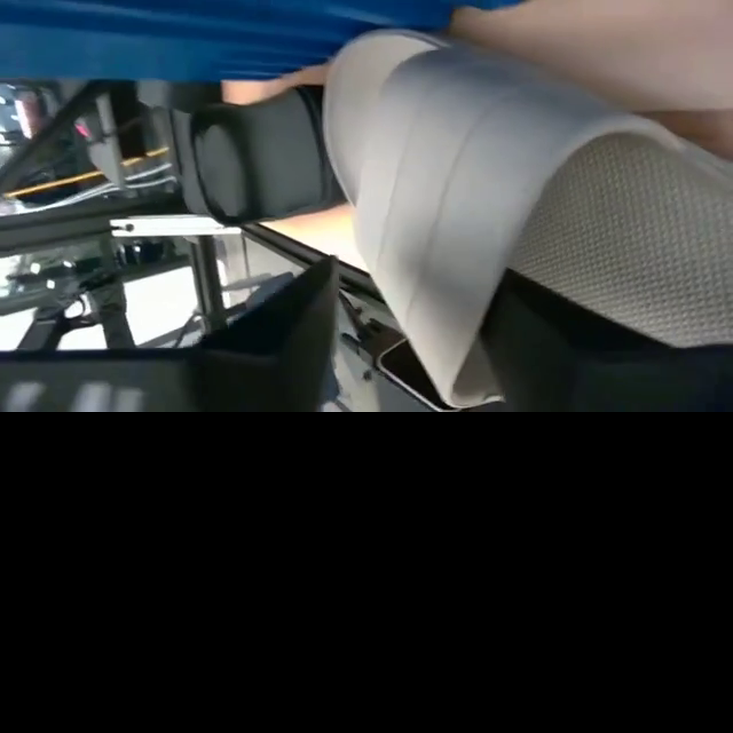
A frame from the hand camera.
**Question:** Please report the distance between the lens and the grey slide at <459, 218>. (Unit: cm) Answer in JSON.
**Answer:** {"result_cm": 9.2}

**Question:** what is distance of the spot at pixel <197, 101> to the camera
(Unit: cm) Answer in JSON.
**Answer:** {"result_cm": 36.2}

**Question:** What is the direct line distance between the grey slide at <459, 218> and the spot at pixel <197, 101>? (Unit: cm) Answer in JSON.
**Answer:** {"result_cm": 34.9}

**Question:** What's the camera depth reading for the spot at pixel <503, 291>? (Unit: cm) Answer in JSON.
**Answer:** {"result_cm": 8.4}

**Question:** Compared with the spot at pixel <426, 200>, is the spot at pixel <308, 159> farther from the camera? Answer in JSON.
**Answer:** {"result": true}

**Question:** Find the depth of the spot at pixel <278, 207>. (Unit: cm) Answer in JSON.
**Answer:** {"result_cm": 27.3}

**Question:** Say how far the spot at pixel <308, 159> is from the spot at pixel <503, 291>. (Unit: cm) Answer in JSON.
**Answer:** {"result_cm": 17.2}

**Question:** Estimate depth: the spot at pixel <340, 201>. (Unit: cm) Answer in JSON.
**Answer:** {"result_cm": 23.8}

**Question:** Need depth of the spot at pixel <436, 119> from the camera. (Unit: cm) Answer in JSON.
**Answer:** {"result_cm": 10.0}

